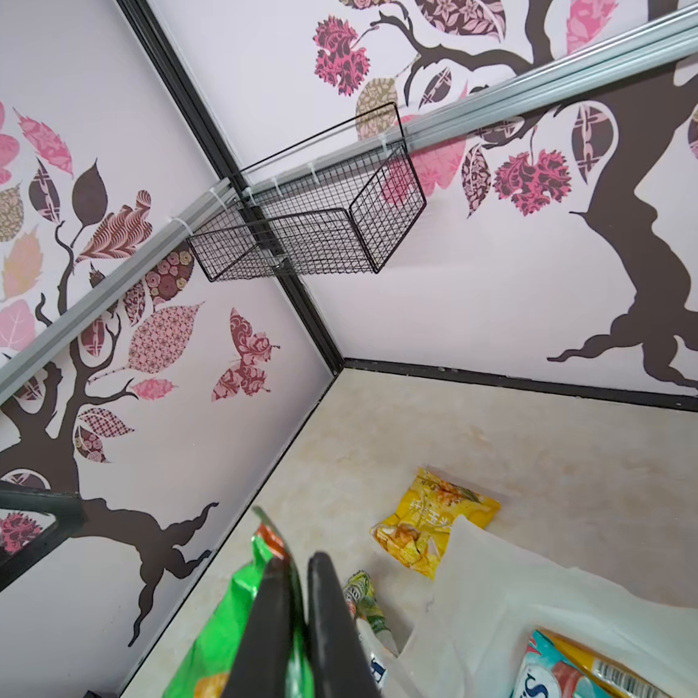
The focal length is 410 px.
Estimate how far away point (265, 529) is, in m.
0.10
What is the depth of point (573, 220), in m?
0.51
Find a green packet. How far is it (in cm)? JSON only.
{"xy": [207, 664], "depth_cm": 10.2}
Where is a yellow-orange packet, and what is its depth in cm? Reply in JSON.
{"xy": [414, 533], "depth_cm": 55.1}
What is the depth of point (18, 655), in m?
0.60
